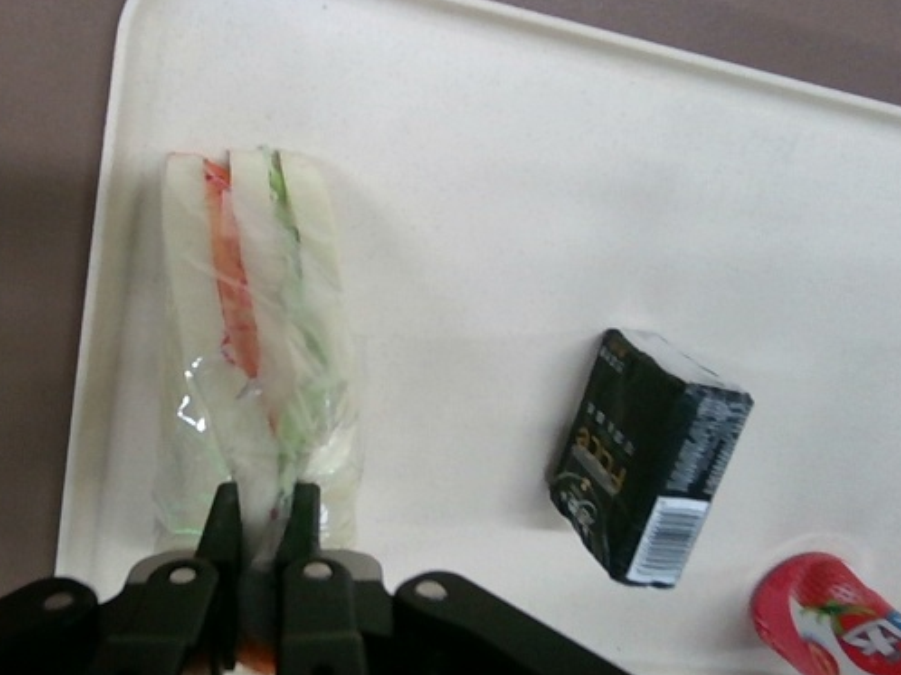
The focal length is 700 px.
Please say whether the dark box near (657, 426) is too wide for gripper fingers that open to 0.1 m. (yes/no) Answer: no
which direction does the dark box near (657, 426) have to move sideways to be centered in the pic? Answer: left
